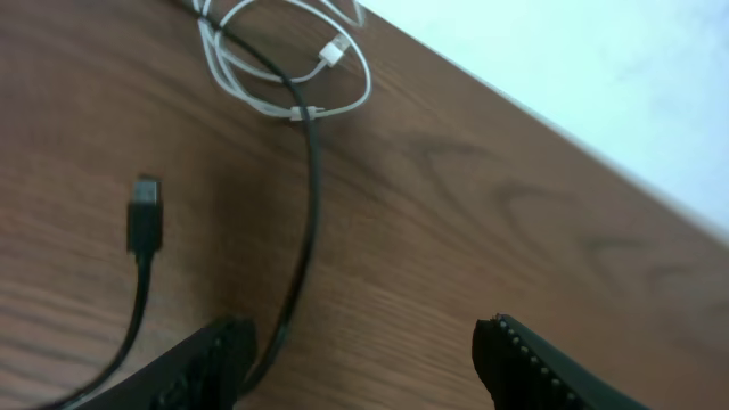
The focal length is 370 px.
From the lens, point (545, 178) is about 34.7 centimeters away.
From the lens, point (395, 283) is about 26.1 centimeters away.
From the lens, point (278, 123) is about 25.3 centimeters away.
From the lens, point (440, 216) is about 28.9 centimeters away.
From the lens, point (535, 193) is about 33.8 centimeters away.
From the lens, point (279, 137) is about 25.1 centimeters away.
